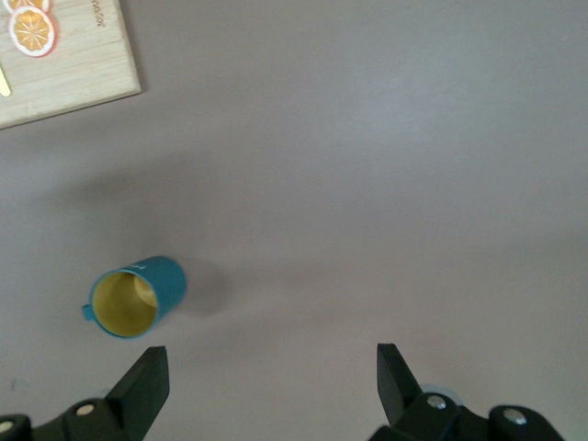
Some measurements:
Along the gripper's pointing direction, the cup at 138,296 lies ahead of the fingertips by 30.5 centimeters.
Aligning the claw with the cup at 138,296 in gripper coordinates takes 19.8 centimeters to the left and 7.5 centimeters down.
